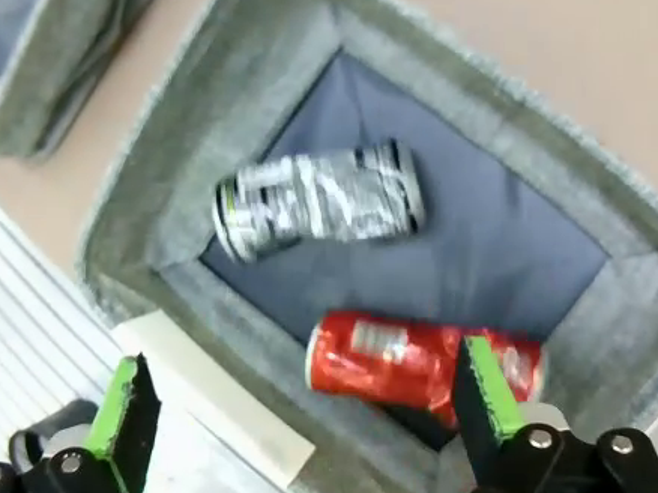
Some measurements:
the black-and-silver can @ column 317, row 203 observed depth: 29.5 centimeters
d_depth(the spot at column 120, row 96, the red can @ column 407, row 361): 7.4 centimeters
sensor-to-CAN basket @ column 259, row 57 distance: 29.8 centimeters
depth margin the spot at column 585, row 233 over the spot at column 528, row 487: 20.8 centimeters
